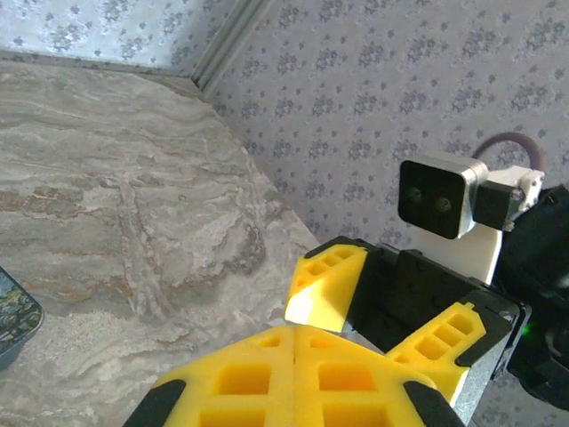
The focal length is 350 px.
Question: Depth to pixel (550, 158), please.
A. 51.9 cm
B. 78.8 cm
Answer: A.

Question: What depth would a depth sensor at the camera report for pixel (59, 233)?
A. 37.5 cm
B. 59.2 cm
Answer: A.

Question: Camera-wise, pixel (70, 140) or pixel (508, 217), which is closer?
A. pixel (508, 217)
B. pixel (70, 140)
Answer: A.

Question: From pixel (337, 112), how far is pixel (59, 233)?
A. 22.5 cm
B. 33.6 cm
C. 15.1 cm
D. 50.0 cm
Answer: D.

Question: How much distance separates the camera from pixel (337, 112)?
A. 66.4 cm
B. 37.8 cm
Answer: A.

